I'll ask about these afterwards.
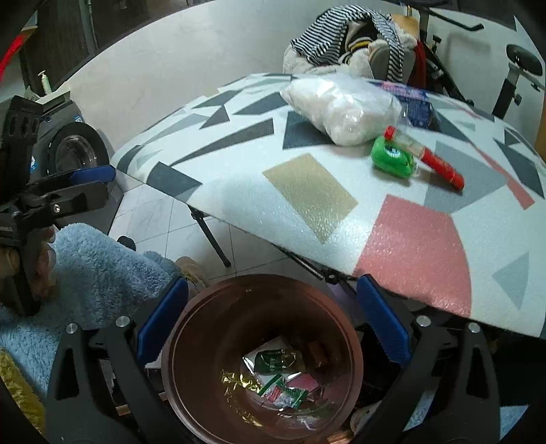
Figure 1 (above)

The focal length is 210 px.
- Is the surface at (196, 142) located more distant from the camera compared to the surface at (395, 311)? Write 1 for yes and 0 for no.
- 1
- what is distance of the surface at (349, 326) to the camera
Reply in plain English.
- The range from the camera to the surface at (349, 326) is 21.5 centimetres.
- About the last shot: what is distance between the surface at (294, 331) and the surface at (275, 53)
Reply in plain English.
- The Euclidean distance from the surface at (294, 331) to the surface at (275, 53) measures 127.7 centimetres.
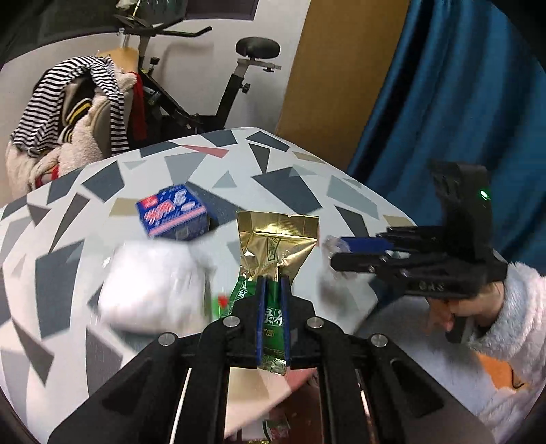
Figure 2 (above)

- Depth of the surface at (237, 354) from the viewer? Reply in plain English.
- The range from the camera to the surface at (237, 354) is 6.5 centimetres.
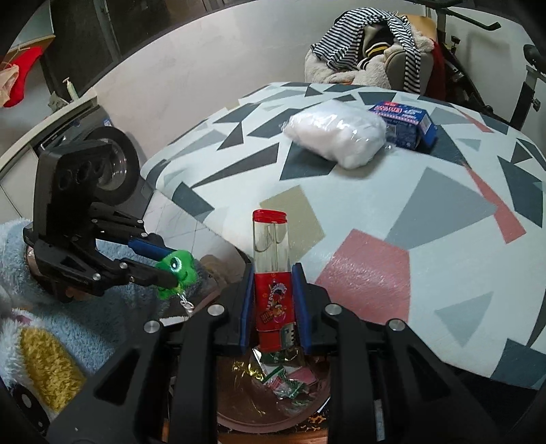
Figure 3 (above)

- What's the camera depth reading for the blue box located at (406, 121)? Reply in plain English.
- The estimated depth of the blue box located at (406, 121) from the camera is 21.5 centimetres.
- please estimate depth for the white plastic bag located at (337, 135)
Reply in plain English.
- In this image, the depth of the white plastic bag located at (337, 135) is roughly 20.4 centimetres.
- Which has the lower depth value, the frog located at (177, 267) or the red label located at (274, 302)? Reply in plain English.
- Out of the frog located at (177, 267) and the red label located at (274, 302), closest to the camera is the red label.
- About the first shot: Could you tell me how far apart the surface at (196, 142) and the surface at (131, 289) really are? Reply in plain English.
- As the crow flies, the surface at (196, 142) to the surface at (131, 289) is 24.8 centimetres.
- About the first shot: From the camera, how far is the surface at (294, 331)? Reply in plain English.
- The range from the camera to the surface at (294, 331) is 39.8 centimetres.
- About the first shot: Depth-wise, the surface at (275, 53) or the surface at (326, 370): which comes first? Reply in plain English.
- Out of the surface at (275, 53) and the surface at (326, 370), closest to the camera is the surface at (326, 370).
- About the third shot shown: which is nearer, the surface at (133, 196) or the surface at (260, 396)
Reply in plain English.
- Of the surface at (133, 196) and the surface at (260, 396), the lower depth value goes to the surface at (260, 396).
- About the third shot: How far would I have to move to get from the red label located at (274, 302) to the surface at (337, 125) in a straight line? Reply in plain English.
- The red label located at (274, 302) and the surface at (337, 125) sit about 18.8 centimetres from each other.
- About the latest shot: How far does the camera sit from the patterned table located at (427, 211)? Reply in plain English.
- From where the picture was taken, the patterned table located at (427, 211) is about 16.4 centimetres away.
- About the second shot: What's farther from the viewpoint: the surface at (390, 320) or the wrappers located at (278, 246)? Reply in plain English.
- In terms of distance to the camera, between the surface at (390, 320) and the wrappers located at (278, 246) the larger belongs to the surface at (390, 320).
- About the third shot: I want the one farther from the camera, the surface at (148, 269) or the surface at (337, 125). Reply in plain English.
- Looking at the surface at (148, 269) and the surface at (337, 125), the one further back is the surface at (337, 125).
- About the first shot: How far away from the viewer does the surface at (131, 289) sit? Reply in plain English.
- In camera coordinates, the surface at (131, 289) has a depth of 26.5 centimetres.
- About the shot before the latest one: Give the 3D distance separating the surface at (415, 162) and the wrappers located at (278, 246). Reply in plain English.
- Measured point to point, the surface at (415, 162) and the wrappers located at (278, 246) are 43.6 centimetres apart.
